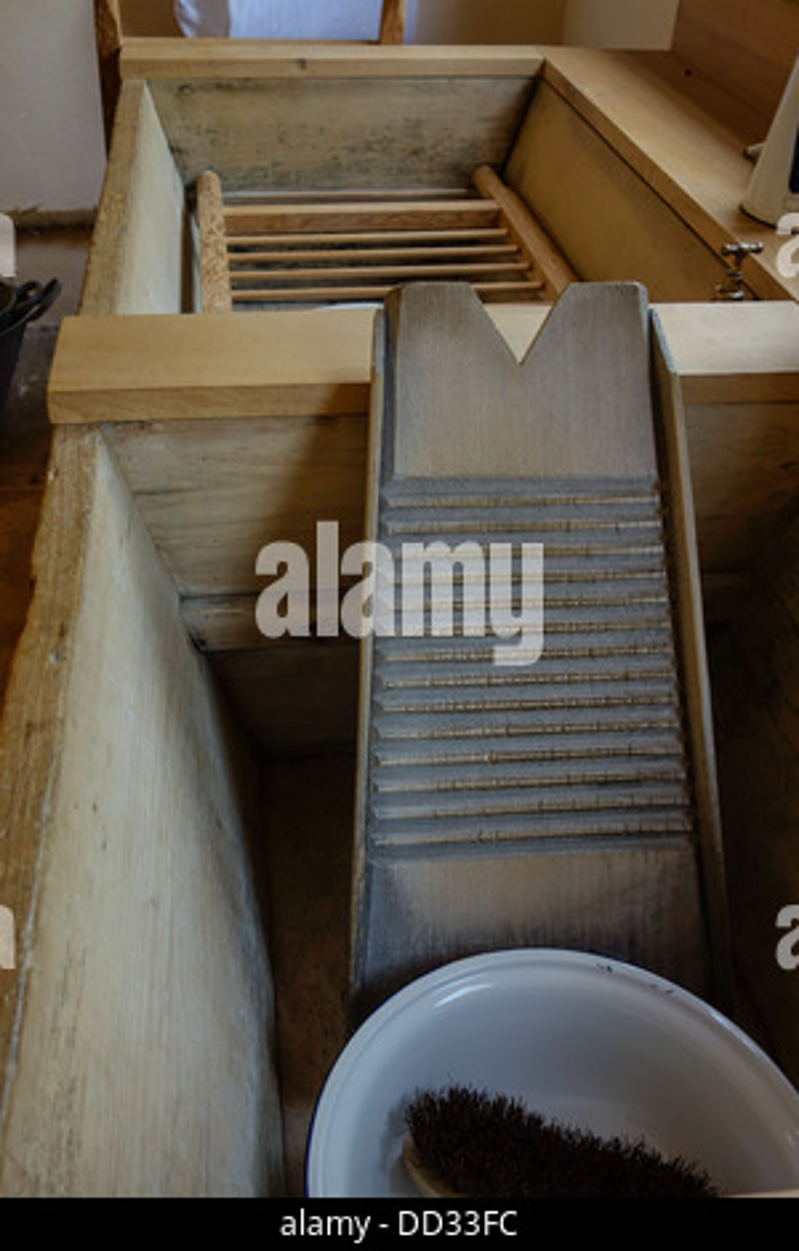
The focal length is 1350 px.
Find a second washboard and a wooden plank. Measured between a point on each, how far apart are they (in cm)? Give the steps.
Second washboard: pixel (600, 690), depth ≈ 105.1 cm
Wooden plank: pixel (318, 59), depth ≈ 164.8 cm
Difference across the image ≈ 78.5 cm
Depth difference = 164.8 - 105.1 = 59.7 cm
Straight-line distance = sqrt(difference across the image^2 + depth difference^2) = sqrt(78.5^2 + 59.7^2) = 98.6 cm
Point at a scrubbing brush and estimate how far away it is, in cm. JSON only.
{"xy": [531, 1153], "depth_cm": 93.8}
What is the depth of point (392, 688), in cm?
104.2
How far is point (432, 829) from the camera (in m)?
1.038
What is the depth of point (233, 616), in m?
1.220
